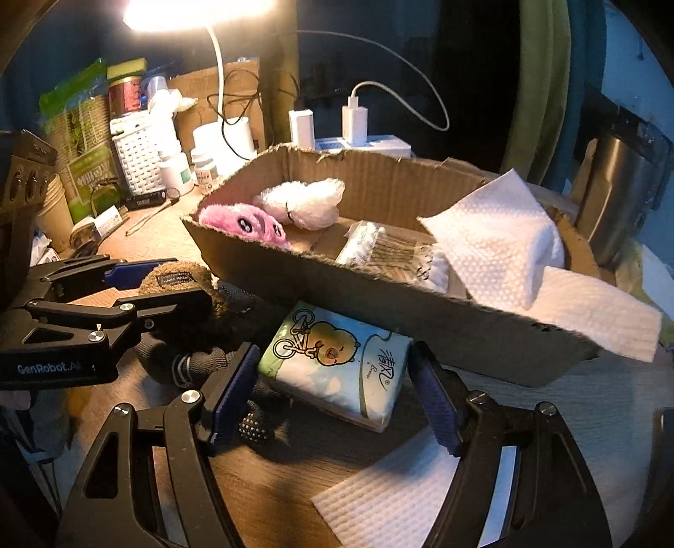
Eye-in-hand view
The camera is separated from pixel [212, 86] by 29.7 cm.
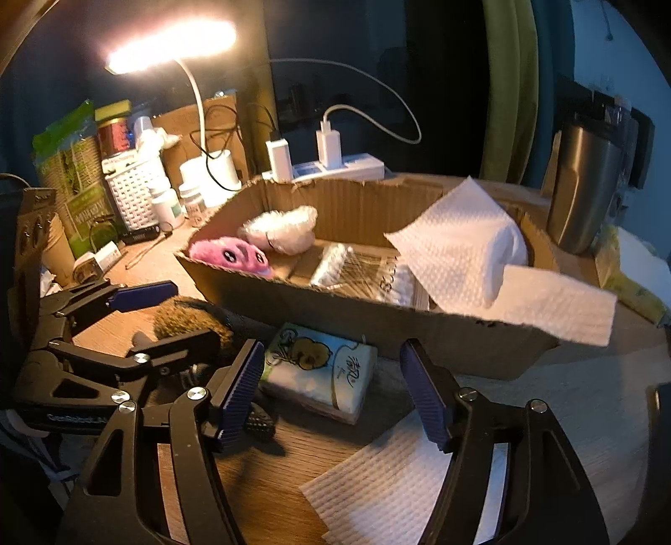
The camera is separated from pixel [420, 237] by 20.0 cm.
